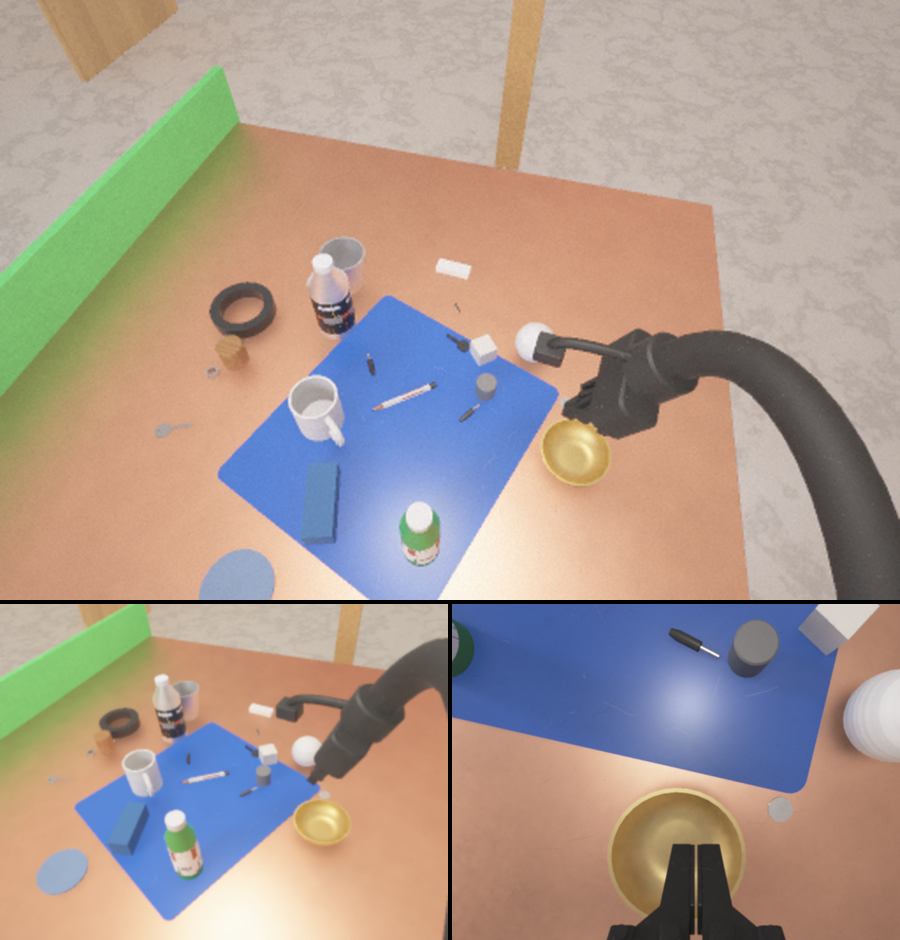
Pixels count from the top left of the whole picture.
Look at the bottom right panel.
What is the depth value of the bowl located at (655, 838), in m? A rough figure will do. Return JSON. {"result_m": 0.23}
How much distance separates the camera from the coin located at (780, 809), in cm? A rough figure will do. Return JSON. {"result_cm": 22}
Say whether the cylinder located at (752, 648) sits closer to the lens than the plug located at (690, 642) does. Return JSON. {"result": true}
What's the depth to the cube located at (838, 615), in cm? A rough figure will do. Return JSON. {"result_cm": 18}
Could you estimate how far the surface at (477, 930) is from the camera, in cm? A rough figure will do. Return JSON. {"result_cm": 25}
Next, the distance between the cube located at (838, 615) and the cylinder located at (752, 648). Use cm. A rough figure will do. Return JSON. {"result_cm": 7}
